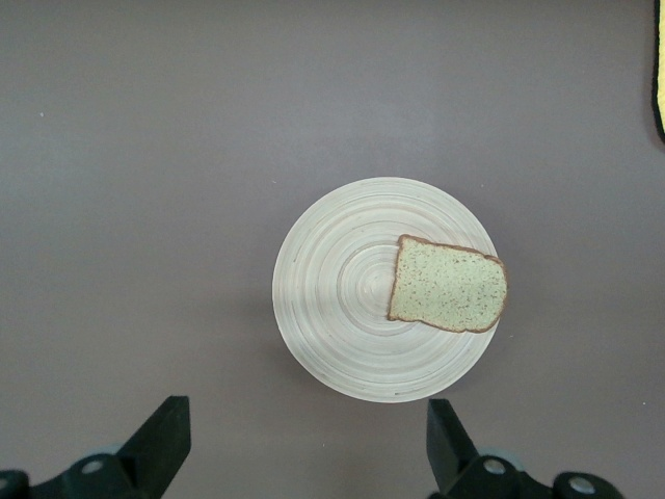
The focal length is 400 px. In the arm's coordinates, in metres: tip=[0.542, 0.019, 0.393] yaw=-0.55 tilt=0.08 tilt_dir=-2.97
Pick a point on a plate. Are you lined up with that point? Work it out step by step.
Plate: pixel (334, 276)
Spot straight below the gripper: (344, 260)
Offset right in the picture ~ -0.014 m
Offset up in the picture ~ -0.021 m
Picture right, in the arm's axes = (cos(yaw), sin(yaw)) = (cos(-0.55), sin(-0.55)) = (0.853, -0.523)
Picture up, in the arm's axes = (-sin(yaw), cos(yaw)) = (0.523, 0.853)
Move = offset right * picture right + offset up * picture up = -0.014 * (0.853, -0.523) + (-0.021) * (0.523, 0.853) = (-0.023, -0.011) m
New position = tip + move = (0.542, 0.019) + (-0.023, -0.011) = (0.519, 0.008) m
Distance to move = sqrt((-0.023)**2 + (-0.011)**2) = 0.025 m
Lined up (within 0.02 m)? 0.025 >= 0.02, so no
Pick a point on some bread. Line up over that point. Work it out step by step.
Bread: pixel (451, 288)
Spot straight below the gripper: (344, 260)
Offset right in the picture ~ 0.136 m
Offset up in the picture ~ -0.031 m
Picture right, in the arm's axes = (cos(yaw), sin(yaw)) = (cos(-0.55), sin(-0.55)) = (0.853, -0.523)
Picture up, in the arm's axes = (-sin(yaw), cos(yaw)) = (0.523, 0.853)
Move = offset right * picture right + offset up * picture up = 0.136 * (0.853, -0.523) + (-0.031) * (0.523, 0.853) = (0.100, -0.098) m
New position = tip + move = (0.542, 0.019) + (0.100, -0.098) = (0.642, -0.079) m
Distance to move = sqrt(0.100**2 + (-0.098)**2) = 0.140 m
Lined up before moving (within 0.02 m)? 0.140 >= 0.02, so no
